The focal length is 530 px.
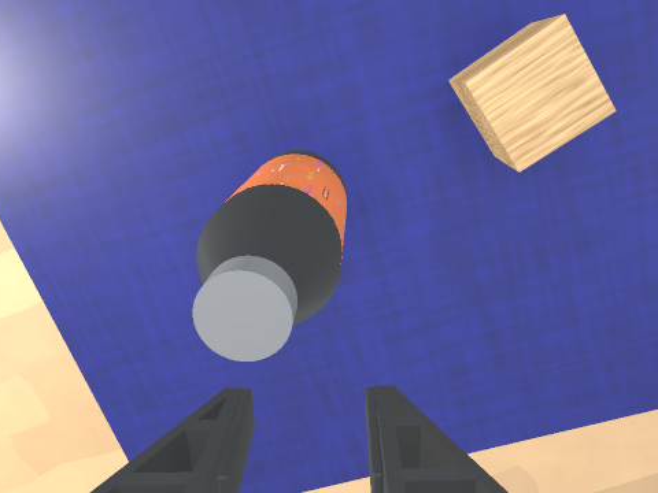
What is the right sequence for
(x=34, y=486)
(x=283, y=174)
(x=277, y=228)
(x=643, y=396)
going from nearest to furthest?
(x=277, y=228) < (x=283, y=174) < (x=643, y=396) < (x=34, y=486)

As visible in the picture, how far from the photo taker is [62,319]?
33.9 centimetres

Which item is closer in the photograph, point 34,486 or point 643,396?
point 643,396

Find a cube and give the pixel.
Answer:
[533, 92]

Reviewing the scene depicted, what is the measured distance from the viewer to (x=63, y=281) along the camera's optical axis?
0.331 m

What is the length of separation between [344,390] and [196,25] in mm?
232

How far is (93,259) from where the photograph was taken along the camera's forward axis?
32.5 centimetres

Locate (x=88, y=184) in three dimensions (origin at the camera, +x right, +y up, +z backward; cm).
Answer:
(-13.8, 3.6, -31.0)

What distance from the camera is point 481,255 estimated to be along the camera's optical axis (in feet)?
1.017

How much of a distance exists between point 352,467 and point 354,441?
21mm

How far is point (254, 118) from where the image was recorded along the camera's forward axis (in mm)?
293

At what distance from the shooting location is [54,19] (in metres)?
0.283

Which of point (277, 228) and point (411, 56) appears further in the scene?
point (411, 56)

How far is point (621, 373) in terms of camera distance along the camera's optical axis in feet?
1.080

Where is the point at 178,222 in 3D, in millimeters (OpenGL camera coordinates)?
(-88, 14, -314)

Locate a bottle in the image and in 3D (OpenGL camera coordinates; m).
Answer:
(270, 254), at (-0.019, -0.002, -0.174)

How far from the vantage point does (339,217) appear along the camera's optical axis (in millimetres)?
229

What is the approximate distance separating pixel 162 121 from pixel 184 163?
25mm

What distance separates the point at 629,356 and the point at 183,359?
28.0 centimetres
